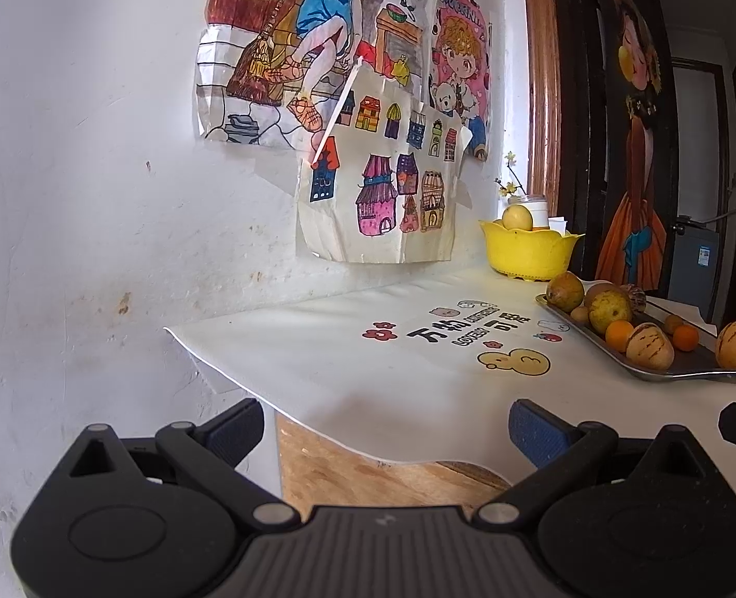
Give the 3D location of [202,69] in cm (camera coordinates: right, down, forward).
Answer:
(-15.7, -21.5, 29.0)

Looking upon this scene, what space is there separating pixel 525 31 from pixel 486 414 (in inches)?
36.51

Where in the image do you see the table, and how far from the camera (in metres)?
(331, 364), 0.280 metres

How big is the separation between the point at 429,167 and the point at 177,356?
18.58 inches

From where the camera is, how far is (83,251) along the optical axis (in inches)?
9.93

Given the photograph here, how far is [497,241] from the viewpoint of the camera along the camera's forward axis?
69.0 cm

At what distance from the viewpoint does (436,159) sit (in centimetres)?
60.8

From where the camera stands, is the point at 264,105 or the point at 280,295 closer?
the point at 264,105

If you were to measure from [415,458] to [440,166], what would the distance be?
0.547 m

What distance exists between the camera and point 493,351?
32.5 cm

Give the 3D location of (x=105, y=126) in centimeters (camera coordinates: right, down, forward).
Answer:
(-22.1, -14.4, 24.1)

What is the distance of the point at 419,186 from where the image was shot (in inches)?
22.78

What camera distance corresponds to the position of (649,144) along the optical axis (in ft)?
3.424

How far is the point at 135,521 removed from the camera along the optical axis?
0.047m

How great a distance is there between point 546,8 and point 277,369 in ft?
3.236

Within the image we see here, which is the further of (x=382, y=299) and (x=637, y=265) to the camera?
(x=637, y=265)

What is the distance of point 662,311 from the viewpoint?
17.09 inches

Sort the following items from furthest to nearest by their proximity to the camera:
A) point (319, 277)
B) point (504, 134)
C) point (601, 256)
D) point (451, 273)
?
point (601, 256) > point (504, 134) > point (451, 273) > point (319, 277)
